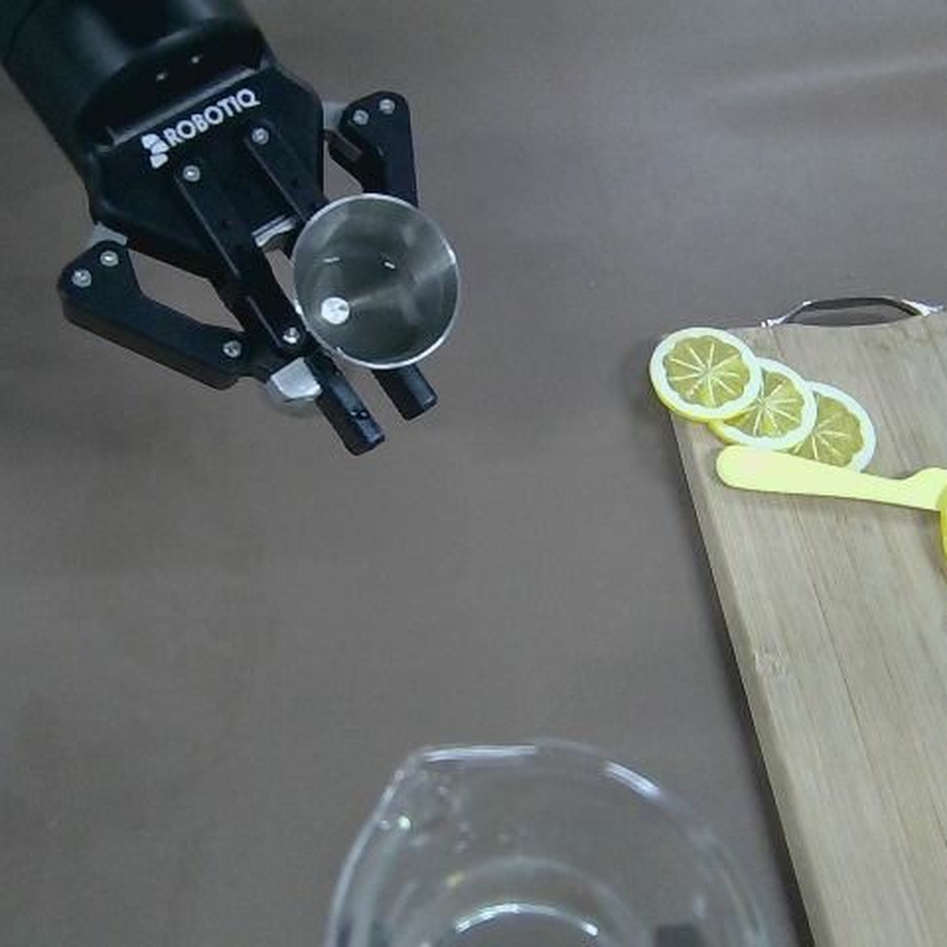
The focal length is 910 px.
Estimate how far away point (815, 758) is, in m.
0.406
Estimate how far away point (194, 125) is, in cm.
28.7
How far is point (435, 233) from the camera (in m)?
0.265
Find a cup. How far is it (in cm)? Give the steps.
Pixel: (533, 843)
Edges: (354, 844), (721, 844)
Size in the image = 721 − 354 = 367 px
Real size ≈ 16.1 cm
Depth = focal length × real size / size in the image = 910 × 16.1 / 367 = 39.9 cm
